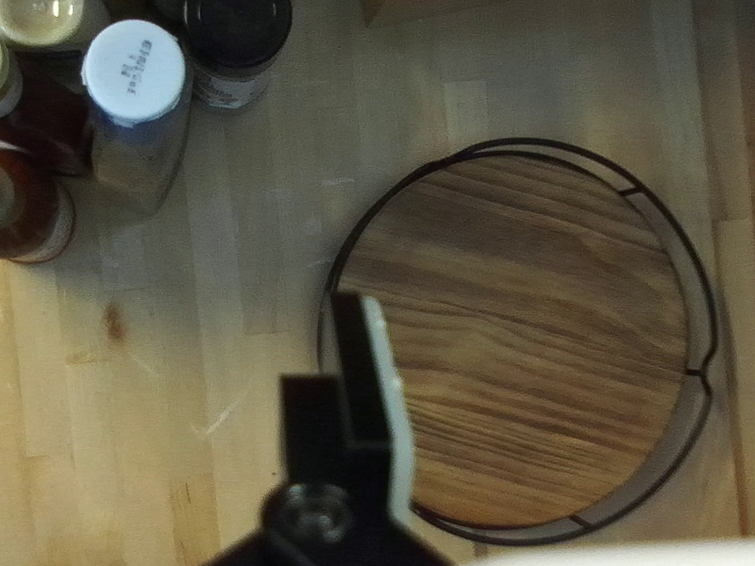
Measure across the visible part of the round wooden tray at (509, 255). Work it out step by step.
Physical size ~ 24.4 cm
Opposite edges: (471, 157), (606, 521)
Size in the image = sqrt((606 - 471)**2 + (521 - 157)**2) = 388 px
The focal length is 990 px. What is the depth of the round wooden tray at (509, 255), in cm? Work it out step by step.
Depth = focal length * physical size / size in the image = 990 * 24.4 / 388 = 62.3 cm
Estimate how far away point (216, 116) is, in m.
0.618
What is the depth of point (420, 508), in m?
0.603
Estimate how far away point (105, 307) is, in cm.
61.4
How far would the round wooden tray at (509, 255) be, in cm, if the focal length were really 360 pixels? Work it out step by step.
Depth = focal length * physical size / size in the image = 360 * 24.4 / 388 = 22.6 cm
